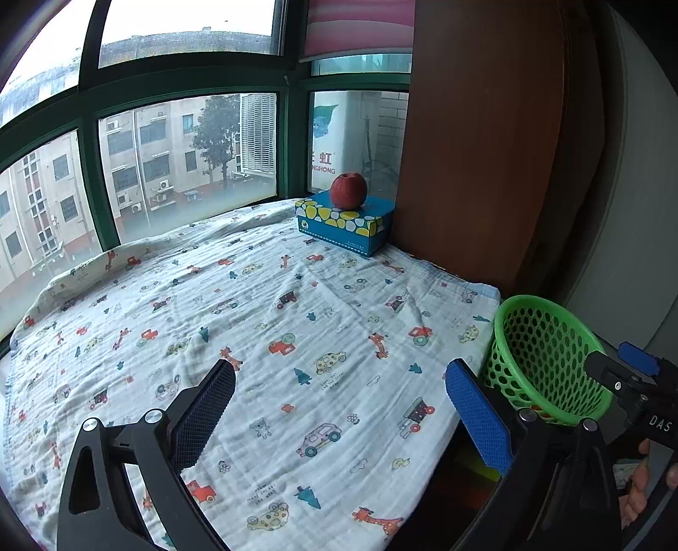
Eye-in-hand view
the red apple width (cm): 8.3
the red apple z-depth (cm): 53.8
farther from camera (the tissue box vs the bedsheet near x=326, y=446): tissue box
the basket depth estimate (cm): 41.6
